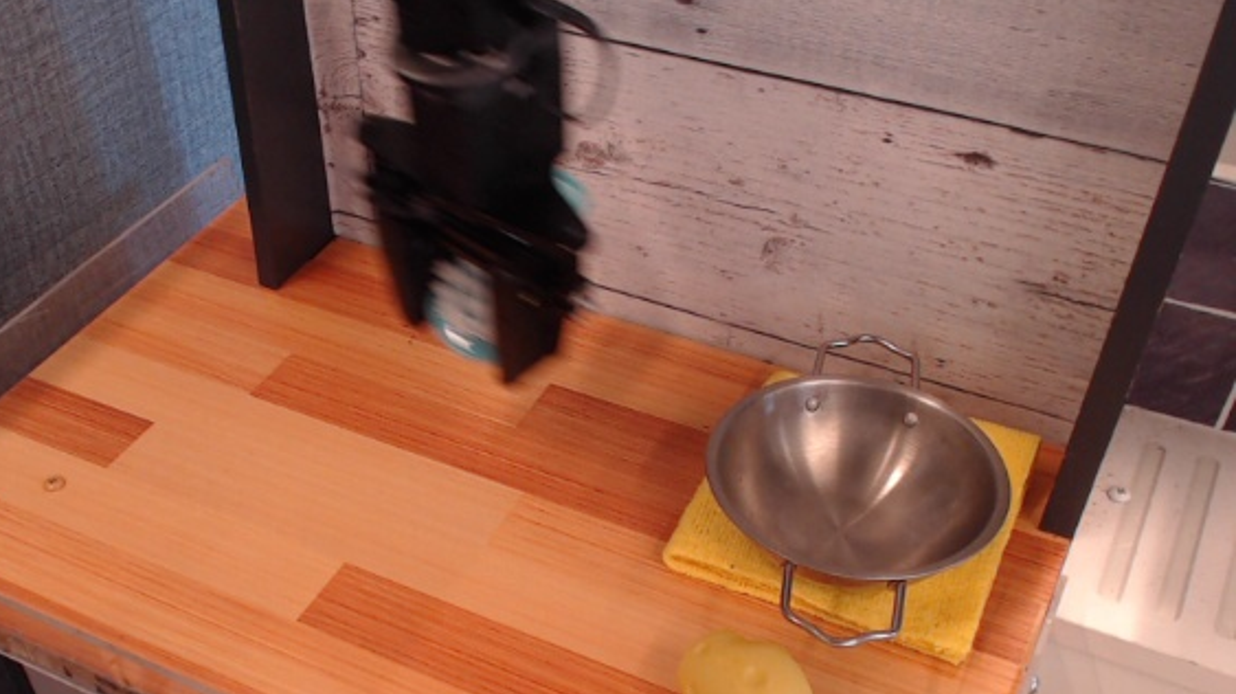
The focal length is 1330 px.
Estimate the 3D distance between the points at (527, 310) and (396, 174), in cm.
7.1
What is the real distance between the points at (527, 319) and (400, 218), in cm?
6.0
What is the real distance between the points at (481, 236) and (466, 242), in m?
0.007
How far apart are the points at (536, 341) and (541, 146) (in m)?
0.066
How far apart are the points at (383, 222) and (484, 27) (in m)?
0.093
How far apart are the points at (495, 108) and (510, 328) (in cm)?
7.0
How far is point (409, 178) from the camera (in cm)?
43.8
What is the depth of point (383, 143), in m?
0.449
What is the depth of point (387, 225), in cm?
45.6
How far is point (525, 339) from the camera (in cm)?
44.1
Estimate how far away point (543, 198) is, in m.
0.423
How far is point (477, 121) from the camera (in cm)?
40.2
